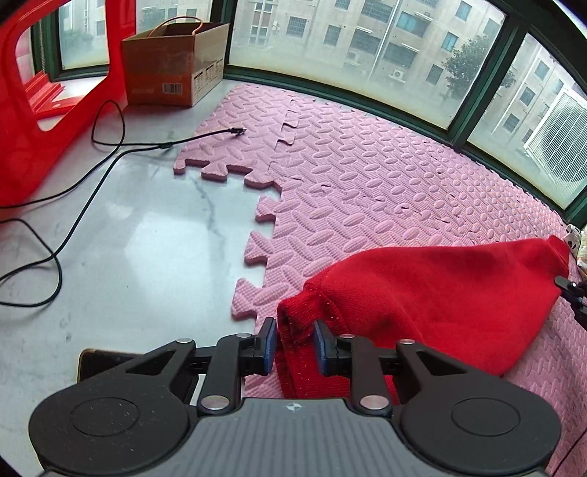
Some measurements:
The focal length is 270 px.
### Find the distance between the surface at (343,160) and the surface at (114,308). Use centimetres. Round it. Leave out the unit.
34

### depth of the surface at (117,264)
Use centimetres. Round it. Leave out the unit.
22

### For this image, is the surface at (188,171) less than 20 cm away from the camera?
nope

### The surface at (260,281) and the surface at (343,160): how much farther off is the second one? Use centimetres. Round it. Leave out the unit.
13

